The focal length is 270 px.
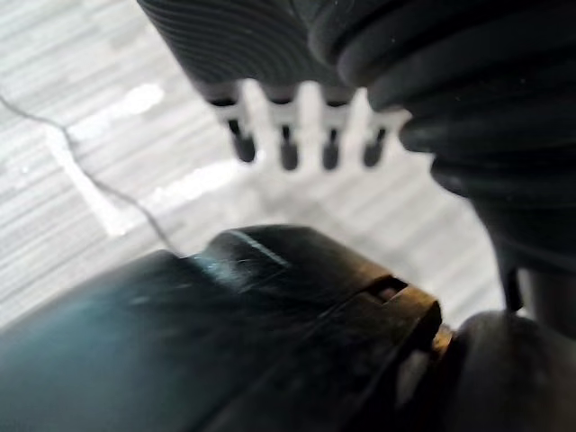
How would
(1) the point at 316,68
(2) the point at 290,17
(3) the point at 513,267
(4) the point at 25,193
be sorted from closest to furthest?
(2) the point at 290,17 < (1) the point at 316,68 < (3) the point at 513,267 < (4) the point at 25,193

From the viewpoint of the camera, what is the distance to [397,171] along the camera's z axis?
65.0 cm

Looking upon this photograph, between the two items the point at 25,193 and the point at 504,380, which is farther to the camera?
the point at 25,193

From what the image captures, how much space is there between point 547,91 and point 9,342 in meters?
0.167

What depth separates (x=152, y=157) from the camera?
2.088 ft

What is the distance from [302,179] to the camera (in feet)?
2.088

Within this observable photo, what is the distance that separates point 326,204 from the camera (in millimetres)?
623

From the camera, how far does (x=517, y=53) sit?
63mm

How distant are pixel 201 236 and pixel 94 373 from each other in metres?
0.550

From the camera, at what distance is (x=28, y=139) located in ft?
2.065

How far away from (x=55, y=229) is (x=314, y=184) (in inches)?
22.33

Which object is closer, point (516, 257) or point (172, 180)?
point (516, 257)

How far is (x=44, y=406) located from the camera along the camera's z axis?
0.198 ft

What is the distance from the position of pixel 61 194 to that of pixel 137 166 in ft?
0.545

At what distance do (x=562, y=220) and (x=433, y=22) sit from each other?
7.3cm

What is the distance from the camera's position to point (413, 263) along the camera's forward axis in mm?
604

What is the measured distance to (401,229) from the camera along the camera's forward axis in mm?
618

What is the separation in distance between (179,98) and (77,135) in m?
0.249

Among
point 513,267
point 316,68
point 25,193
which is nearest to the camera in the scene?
point 316,68

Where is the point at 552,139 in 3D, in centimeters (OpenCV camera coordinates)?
(6.3, -2.1, 6.7)

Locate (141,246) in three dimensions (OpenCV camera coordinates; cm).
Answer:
(-33.0, 4.6, 58.1)

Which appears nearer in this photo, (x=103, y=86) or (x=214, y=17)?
(x=214, y=17)

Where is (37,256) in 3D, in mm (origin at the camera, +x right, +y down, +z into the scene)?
(-538, 68, 563)
